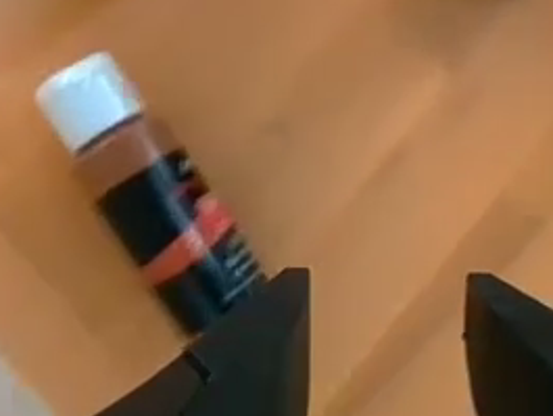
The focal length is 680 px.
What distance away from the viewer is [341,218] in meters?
0.248

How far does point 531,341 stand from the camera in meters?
0.078

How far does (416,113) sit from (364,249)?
5.5 centimetres

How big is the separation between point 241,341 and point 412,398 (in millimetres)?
187

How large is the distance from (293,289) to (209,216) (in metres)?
0.114

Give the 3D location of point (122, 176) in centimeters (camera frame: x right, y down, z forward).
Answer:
(-4.5, -0.9, 20.5)

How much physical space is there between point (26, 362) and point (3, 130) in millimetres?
77

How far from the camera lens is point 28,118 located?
23.0 centimetres

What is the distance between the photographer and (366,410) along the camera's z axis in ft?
0.813

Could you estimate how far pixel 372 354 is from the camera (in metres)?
0.249

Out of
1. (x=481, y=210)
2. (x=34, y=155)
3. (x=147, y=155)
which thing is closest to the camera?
(x=147, y=155)

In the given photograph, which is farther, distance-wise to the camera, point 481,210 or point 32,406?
point 481,210

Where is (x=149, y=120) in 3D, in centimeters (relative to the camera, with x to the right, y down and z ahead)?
(-3.9, -2.7, 21.2)

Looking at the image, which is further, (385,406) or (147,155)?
(385,406)

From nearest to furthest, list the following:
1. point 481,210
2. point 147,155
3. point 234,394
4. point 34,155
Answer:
1. point 234,394
2. point 147,155
3. point 34,155
4. point 481,210

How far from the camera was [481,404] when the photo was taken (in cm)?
9.5

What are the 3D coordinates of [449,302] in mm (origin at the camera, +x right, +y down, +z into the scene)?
(66, 36, 254)

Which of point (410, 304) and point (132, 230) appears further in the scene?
point (410, 304)

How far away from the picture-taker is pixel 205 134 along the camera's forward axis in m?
0.240

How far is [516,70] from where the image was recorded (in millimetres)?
261

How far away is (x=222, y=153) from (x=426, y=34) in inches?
3.58

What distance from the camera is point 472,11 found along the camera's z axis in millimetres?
258

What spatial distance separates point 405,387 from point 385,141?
0.092 meters
